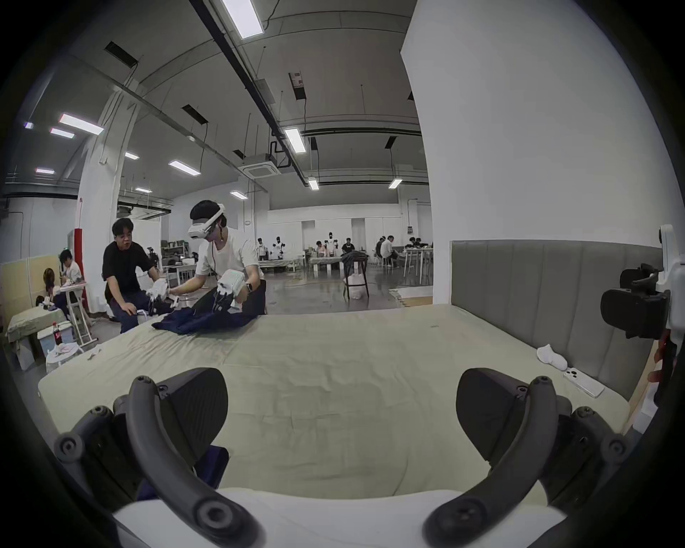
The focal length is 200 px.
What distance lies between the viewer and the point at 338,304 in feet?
10.310

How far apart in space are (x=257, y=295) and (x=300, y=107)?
6.138m

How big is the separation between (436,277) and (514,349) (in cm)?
106.8

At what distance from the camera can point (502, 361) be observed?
18.65 inches

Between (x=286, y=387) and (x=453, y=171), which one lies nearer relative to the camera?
(x=286, y=387)

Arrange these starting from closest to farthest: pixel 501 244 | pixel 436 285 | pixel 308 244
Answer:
pixel 501 244 < pixel 436 285 < pixel 308 244

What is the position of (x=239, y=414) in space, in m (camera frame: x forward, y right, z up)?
(0.359, -0.239, -0.322)

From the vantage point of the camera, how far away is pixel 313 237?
7.911 metres

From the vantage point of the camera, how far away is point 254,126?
513.3cm

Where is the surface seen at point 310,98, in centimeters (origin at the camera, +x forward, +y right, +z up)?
(429.7, -91.8, 501.9)

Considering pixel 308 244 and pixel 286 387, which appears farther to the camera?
pixel 308 244

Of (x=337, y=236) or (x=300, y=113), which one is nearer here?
(x=300, y=113)

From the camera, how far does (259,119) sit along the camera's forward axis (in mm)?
4822

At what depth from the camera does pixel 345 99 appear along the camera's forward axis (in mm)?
4419

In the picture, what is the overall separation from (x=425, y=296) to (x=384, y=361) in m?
2.778

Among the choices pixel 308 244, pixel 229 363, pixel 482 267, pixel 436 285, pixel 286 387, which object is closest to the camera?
pixel 286 387

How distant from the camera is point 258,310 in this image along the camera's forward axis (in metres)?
1.268

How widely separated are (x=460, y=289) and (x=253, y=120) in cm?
712.9

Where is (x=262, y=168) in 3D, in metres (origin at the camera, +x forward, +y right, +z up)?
(5.015, -2.312, 3.051)

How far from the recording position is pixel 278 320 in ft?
3.299

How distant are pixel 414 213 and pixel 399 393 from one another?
8441mm

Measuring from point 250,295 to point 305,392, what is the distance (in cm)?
100.2

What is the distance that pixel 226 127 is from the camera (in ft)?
15.660
